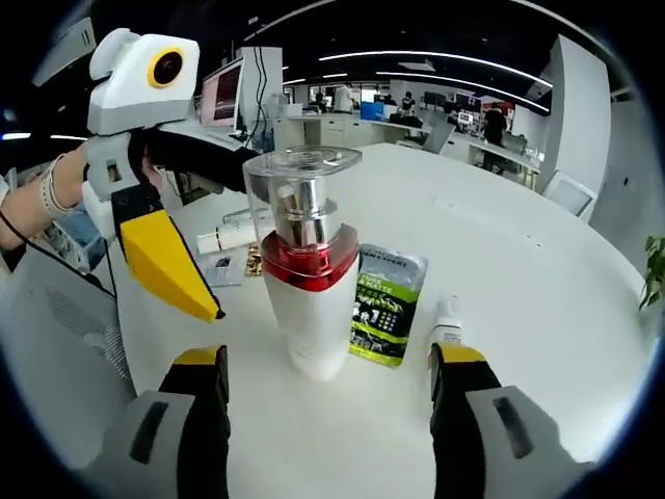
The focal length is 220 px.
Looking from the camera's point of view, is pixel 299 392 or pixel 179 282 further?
pixel 299 392

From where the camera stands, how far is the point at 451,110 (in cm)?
354.6

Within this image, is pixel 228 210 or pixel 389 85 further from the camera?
pixel 389 85

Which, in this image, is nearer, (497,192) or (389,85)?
(497,192)

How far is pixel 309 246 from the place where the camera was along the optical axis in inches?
3.39

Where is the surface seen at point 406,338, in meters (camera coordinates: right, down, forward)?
(0.074, 0.084, 0.188)

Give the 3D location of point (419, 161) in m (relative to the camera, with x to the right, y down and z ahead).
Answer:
(0.337, -0.331, 0.728)

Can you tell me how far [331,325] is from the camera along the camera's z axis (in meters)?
0.11

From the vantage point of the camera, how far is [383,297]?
228 millimetres

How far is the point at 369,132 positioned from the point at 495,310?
2.57 metres

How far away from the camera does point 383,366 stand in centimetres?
16.9

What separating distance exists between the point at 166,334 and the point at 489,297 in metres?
0.39

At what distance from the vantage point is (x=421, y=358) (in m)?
0.17

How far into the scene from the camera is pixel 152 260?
0.06m

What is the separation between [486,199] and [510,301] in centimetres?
38.8

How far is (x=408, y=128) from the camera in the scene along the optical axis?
6.666ft

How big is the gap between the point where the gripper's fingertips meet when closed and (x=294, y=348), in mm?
35

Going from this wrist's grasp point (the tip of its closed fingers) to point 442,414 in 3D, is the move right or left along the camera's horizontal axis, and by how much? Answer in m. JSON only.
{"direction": "right", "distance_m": 0.031}

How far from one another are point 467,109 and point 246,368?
17.502 feet

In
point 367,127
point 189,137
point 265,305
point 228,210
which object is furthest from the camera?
point 367,127

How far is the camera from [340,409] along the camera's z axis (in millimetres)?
140

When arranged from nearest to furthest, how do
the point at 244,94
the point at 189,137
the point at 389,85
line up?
the point at 189,137 → the point at 244,94 → the point at 389,85

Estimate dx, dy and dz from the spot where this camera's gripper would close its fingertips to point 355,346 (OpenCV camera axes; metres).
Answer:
(0.013, 0.032, 0.056)

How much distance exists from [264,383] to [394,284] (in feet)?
0.57

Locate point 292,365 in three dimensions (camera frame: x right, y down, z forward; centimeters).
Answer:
(-3.2, 10.1, 17.2)

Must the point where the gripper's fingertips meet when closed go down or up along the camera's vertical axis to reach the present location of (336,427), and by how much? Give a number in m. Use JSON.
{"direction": "down", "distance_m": 0.079}

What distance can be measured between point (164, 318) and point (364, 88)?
598.9 cm
